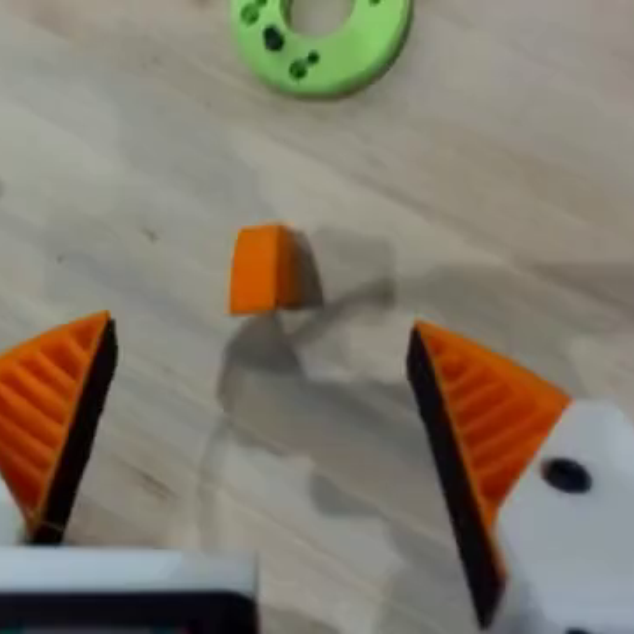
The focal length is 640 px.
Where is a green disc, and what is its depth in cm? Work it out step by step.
Location: (314, 67)
Opposite edges: (240, 48), (400, 48)
Size in pixels = 400 - 240 = 160 px
Actual size ≈ 8.0 cm
Depth = focal length × actual size / size in pixels = 640 × 8.0 / 160 = 32.0 cm
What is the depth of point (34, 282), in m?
0.380
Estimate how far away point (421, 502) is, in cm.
34.0
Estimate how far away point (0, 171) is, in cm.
38.1
